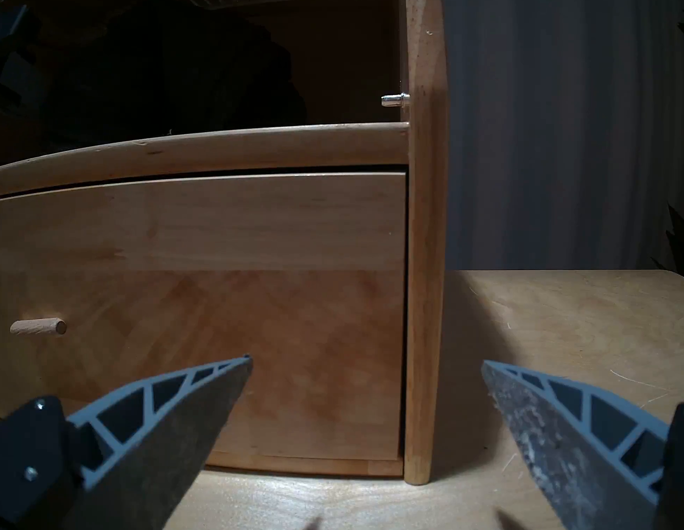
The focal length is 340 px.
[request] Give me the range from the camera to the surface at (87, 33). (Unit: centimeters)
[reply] 31.9
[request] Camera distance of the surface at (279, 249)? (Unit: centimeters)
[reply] 13.3
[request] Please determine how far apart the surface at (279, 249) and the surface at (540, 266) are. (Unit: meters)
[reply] 1.035
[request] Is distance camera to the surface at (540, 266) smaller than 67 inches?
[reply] Yes
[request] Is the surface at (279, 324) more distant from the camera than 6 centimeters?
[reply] Yes
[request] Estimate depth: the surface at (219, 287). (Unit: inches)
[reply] 5.6
